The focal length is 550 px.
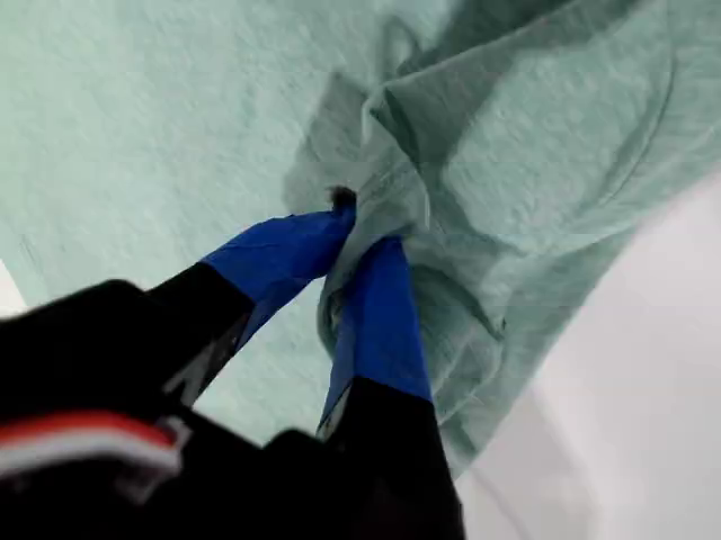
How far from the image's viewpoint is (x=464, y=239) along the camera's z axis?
16.4cm

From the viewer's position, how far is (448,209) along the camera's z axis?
0.162 meters

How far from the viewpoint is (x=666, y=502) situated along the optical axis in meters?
0.196

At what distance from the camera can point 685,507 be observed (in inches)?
7.58
